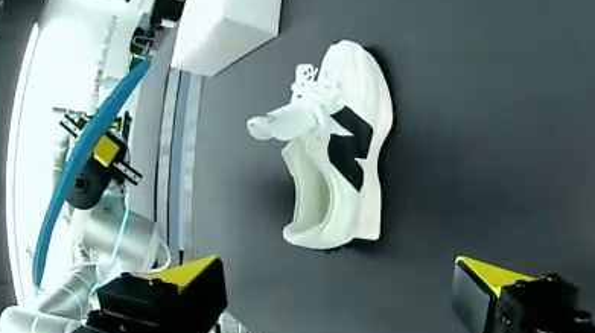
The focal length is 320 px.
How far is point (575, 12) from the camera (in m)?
0.255
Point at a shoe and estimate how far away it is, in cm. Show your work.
Location: (334, 125)
Edges: (304, 66), (361, 239)
Span in pixels = sqrt((361 - 304)^2 + (239 - 66)^2) = 182 px
Actual span ≈ 24.8 cm
Depth = focal length * actual span / span in pixels = 320 * 24.8 / 182 = 43.6 cm
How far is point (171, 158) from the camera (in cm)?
123.8
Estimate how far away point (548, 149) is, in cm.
27.7
